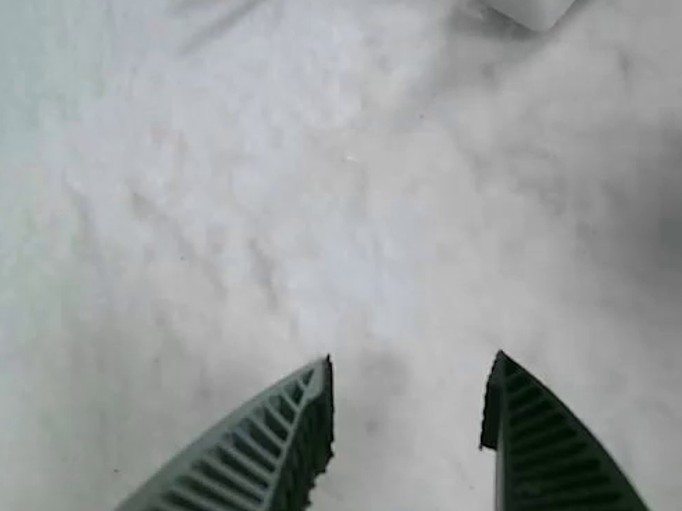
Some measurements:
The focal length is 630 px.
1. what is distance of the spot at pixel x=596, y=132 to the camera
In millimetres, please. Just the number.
169
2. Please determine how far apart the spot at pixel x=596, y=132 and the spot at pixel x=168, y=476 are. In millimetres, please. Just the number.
138
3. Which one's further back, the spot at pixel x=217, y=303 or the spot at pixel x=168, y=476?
spot at pixel x=217, y=303
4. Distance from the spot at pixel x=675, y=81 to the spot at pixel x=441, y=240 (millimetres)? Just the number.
76
